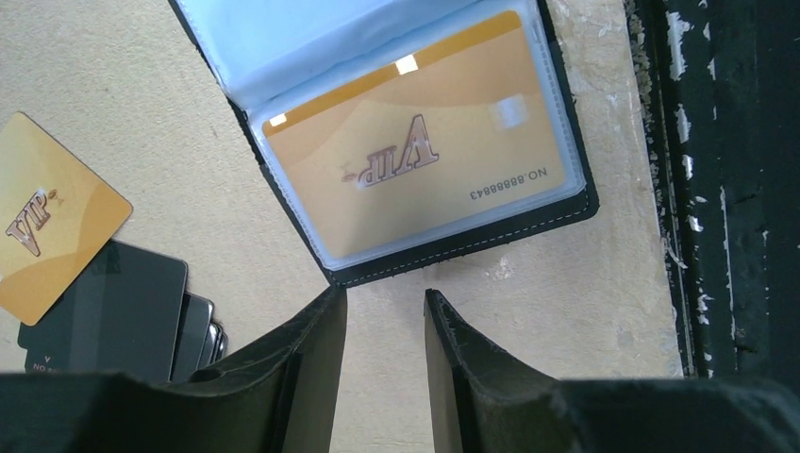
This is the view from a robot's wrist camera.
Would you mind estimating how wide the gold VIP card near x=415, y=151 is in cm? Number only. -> 5.8
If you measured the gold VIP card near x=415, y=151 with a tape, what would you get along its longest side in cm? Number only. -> 9.2
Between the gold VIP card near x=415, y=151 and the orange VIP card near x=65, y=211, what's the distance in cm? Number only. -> 15.1
